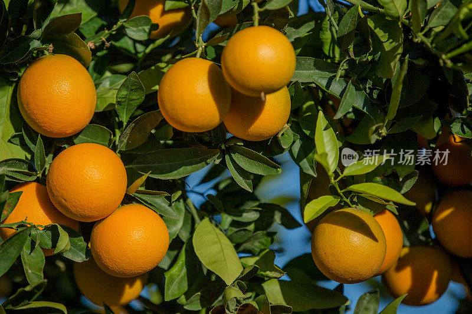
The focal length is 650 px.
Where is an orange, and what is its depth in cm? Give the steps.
Pixel: (56, 96)
Opposite edges: (46, 55), (67, 135)
Size in the image = sqrt((67 - 46)^2 + (135 - 55)^2) = 83 px
True size: about 7.5 cm
Distance = focal length * true size / size in the image = 650 * 7.5 / 83 = 58.7 cm
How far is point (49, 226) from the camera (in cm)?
58.9
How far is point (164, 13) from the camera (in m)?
0.663
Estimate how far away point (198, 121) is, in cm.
54.2
